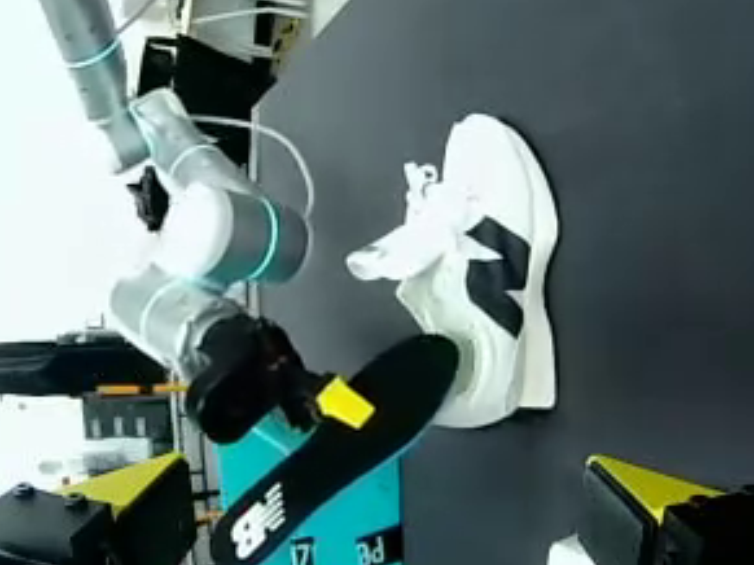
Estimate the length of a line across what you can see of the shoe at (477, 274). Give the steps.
True size ≈ 26.0 cm
Opposite edges: (413, 163), (553, 406)
Size in pixels = √((553 − 413)² + (406 − 163)²) = 280 px
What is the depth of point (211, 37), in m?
3.56
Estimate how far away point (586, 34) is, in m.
0.44
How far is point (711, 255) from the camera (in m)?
0.34
